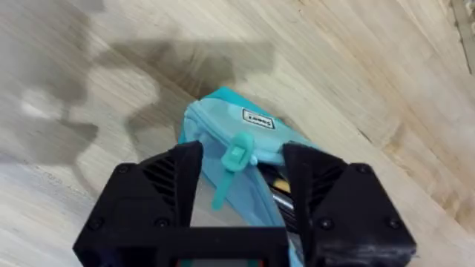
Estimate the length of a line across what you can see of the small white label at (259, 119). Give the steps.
True size ≈ 3.1 cm
Edges: (242, 114), (274, 125)
Apparent size = √((274 − 242)² + (125 − 114)²) = 34 px
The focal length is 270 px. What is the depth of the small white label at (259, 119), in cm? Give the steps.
Distance from the camera = focal length × true size / apparent size = 270 × 3.1 / 34 = 24.6 cm
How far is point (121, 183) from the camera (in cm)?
13.5
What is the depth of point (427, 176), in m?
0.37
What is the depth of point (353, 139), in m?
0.33
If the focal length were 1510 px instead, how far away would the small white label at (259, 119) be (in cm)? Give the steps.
Distance from the camera = focal length × true size / apparent size = 1510 × 3.1 / 34 = 137.7 cm
